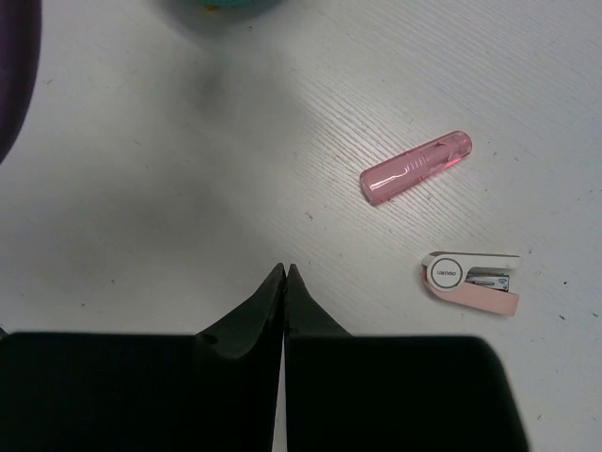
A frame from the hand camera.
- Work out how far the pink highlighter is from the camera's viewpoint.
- 27.1 centimeters
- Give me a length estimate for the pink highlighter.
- 8.7 centimeters
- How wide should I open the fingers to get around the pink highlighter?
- 2.3 centimeters
